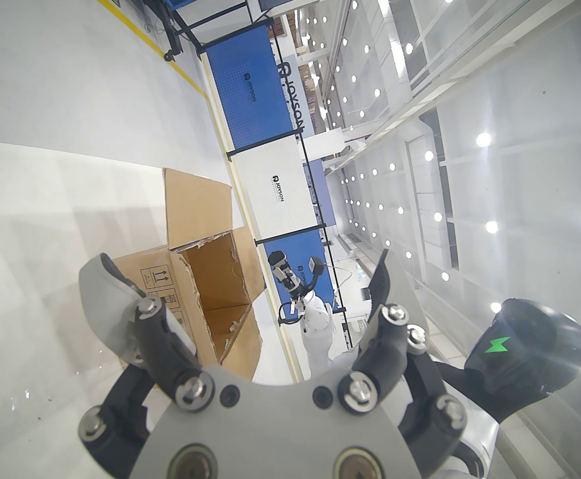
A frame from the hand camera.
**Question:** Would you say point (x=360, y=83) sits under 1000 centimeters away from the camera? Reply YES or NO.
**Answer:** YES.

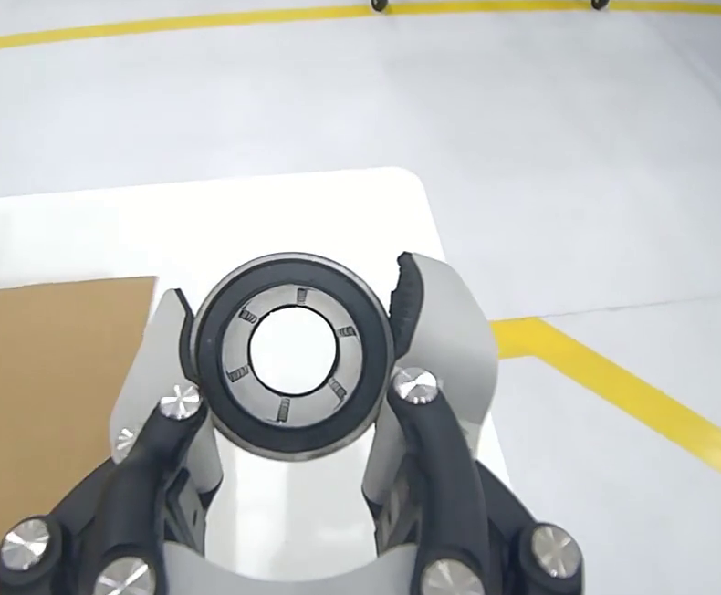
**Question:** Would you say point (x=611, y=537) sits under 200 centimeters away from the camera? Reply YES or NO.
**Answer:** YES.

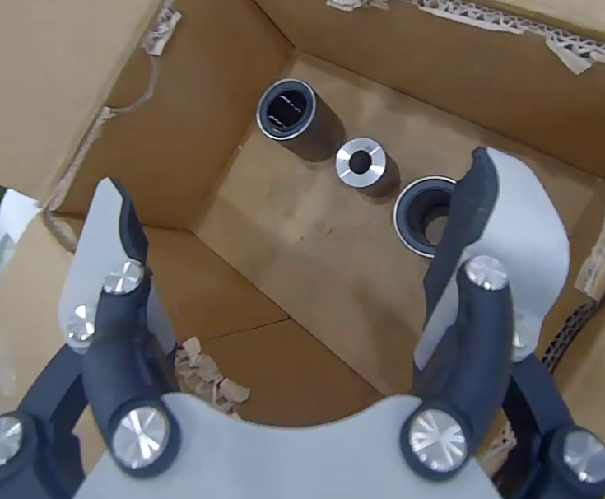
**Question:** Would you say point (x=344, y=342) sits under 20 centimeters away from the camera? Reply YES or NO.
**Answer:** NO.

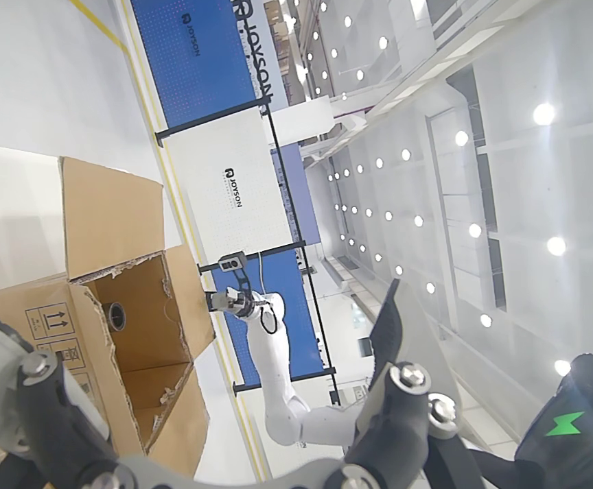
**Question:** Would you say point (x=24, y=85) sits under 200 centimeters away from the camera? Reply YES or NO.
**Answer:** YES.

